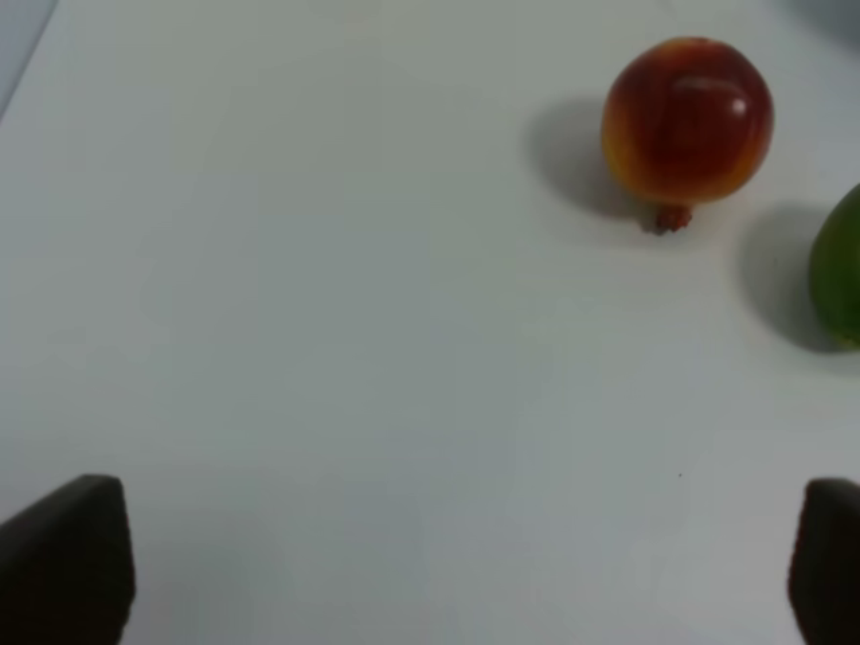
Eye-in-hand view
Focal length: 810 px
Gripper needs to face the pomegranate at (685, 121). What's the shift across and up/down? 11.1 cm to the right and 1.6 cm up.
Depth reading at the pomegranate at (685, 121)? Estimated at 37.1 cm.
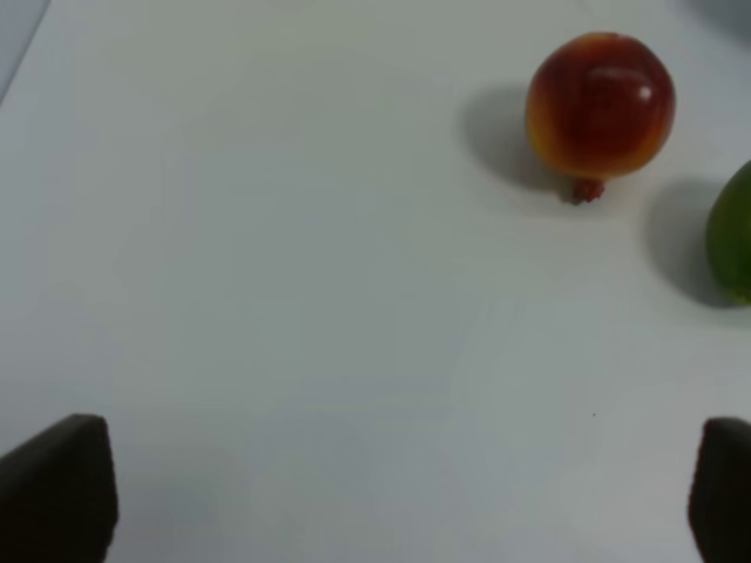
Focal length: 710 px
Gripper needs to face the pomegranate at (601, 103). What's the shift across and up/down? 11.2 cm to the right and 1.7 cm up.
Depth reading at the pomegranate at (601, 103)? Estimated at 37.1 cm.
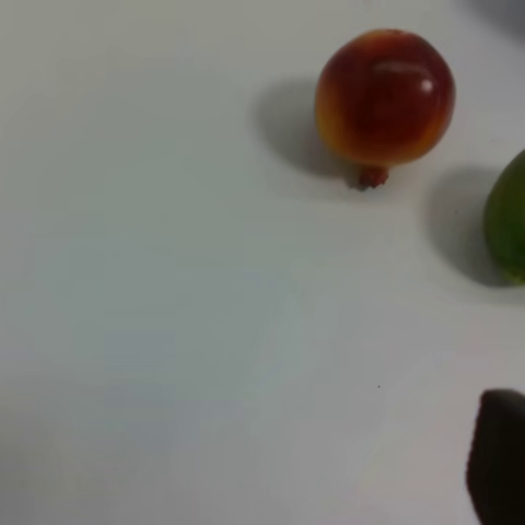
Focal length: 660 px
Gripper needs to face the pomegranate. What's the shift across and up/down? 11.1 cm to the right and 1.7 cm up.
Depth reading at the pomegranate? Estimated at 37.1 cm.
